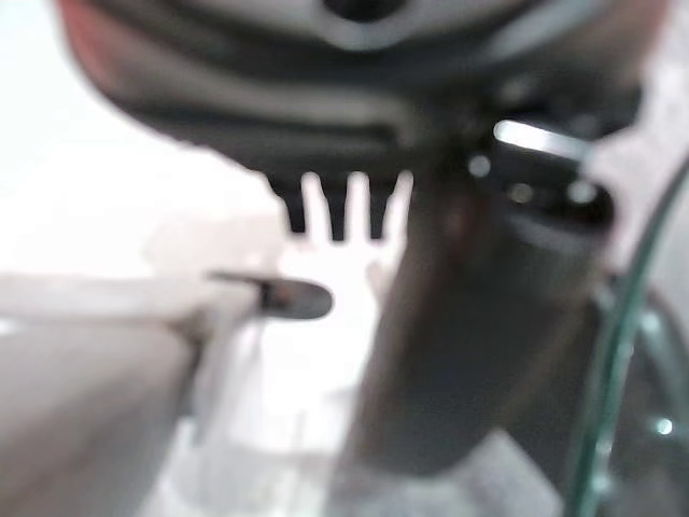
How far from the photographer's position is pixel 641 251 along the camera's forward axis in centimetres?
14.7

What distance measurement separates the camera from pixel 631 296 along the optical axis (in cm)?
14.1

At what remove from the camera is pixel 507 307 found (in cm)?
5.7

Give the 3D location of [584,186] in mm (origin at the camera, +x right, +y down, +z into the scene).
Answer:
(36, -14, 52)

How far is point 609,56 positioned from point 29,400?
0.120 meters

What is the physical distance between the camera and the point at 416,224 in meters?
0.066

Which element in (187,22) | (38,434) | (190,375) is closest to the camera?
(187,22)

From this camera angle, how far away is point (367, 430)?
0.094 m

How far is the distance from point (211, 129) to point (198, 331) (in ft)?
0.254

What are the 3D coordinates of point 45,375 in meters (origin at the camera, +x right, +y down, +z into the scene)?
(-0.076, 0.025, 0.079)

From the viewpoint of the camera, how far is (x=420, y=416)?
0.081 metres

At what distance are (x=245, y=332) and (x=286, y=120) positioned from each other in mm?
105

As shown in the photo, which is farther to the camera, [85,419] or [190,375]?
[190,375]

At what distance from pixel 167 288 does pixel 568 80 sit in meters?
0.139

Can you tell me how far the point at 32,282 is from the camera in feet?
0.402

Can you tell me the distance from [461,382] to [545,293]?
2.8cm

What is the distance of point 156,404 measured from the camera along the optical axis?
0.087m

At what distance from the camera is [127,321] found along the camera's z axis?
0.106 meters

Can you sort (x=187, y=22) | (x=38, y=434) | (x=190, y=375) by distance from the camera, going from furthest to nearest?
1. (x=190, y=375)
2. (x=38, y=434)
3. (x=187, y=22)

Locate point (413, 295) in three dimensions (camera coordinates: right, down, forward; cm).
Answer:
(1.1, 0.5, 6.8)

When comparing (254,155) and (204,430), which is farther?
(204,430)

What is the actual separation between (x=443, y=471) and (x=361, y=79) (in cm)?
10.0
